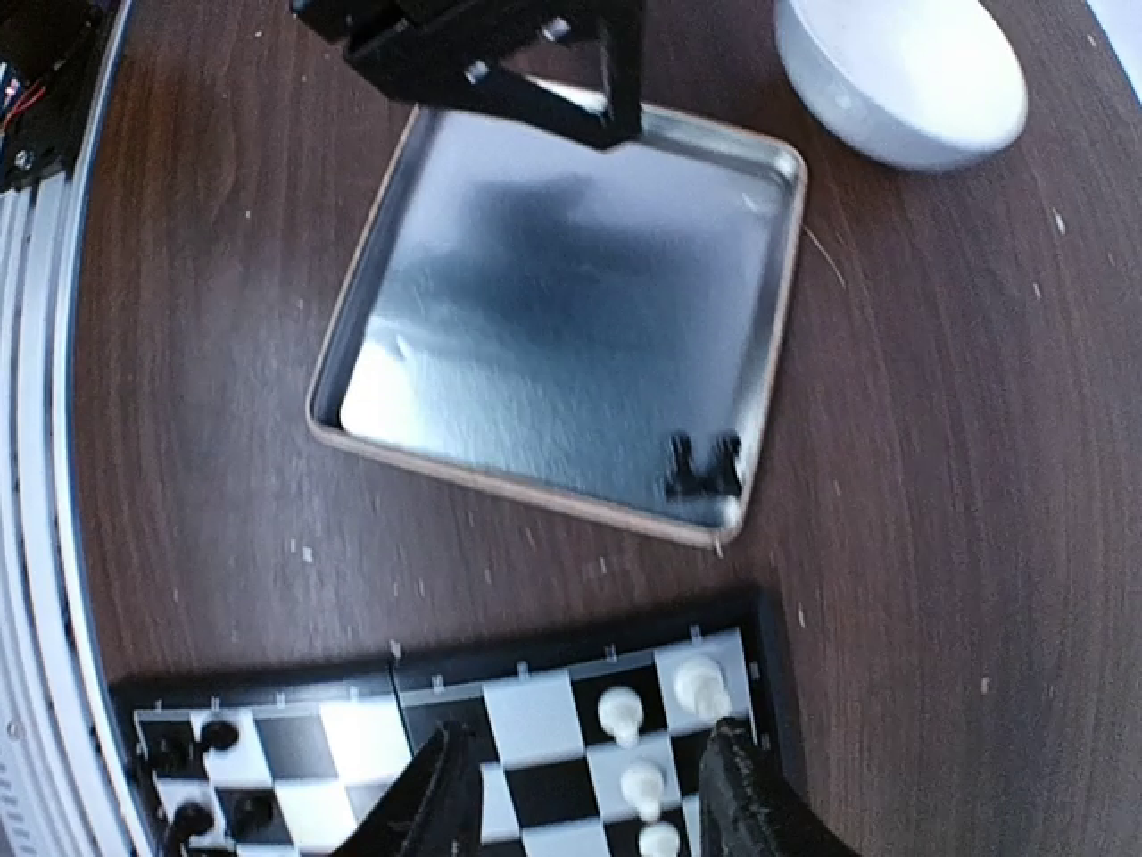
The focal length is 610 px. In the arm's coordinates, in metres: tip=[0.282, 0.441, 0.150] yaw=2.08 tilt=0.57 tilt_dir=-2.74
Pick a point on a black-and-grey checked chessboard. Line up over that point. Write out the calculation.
Black-and-grey checked chessboard: at (323, 745)
Where the gripper would land: (566, 621)
Error right in the image ≈ -0.095 m
Error up in the image ≈ -0.050 m
Image right, in the arm's axes = (cos(yaw), sin(yaw)) = (cos(2.08), sin(2.08)) = (-0.487, 0.873)
Image up, in the arm's axes = (-sin(yaw), cos(yaw)) = (-0.873, -0.487)
Move = error right × image right + error up × image up = -0.095 × (-0.487, 0.873) + (-0.050) × (-0.873, -0.487) = (0.090, -0.059) m
Goal = tip + move = (0.282, 0.441) + (0.090, -0.059) = (0.372, 0.382) m
Distance to move = √(0.090² + (-0.059)²) = 0.108 m
Lined up to begin with (within 0.02 m)? 0.108 ≥ 0.02, so no
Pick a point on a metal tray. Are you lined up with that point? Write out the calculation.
Metal tray: at (557, 304)
Where the gripper would land: (566, 621)
Error right in the image ≈ -0.001 m
Error up in the image ≈ 0.121 m
Image right, in the arm's axes = (cos(yaw), sin(yaw)) = (cos(2.08), sin(2.08)) = (-0.487, 0.873)
Image up, in the arm's axes = (-sin(yaw), cos(yaw)) = (-0.873, -0.487)
Move = error right × image right + error up × image up = -0.001 × (-0.487, 0.873) + 0.121 × (-0.873, -0.487) = (-0.105, -0.060) m
Goal = tip + move = (0.282, 0.441) + (-0.105, -0.060) = (0.177, 0.381) m
Distance to move = √((-0.105)² + (-0.060)²) = 0.121 m
Lined up (within 0.02 m)? 0.121 ≥ 0.02, so no
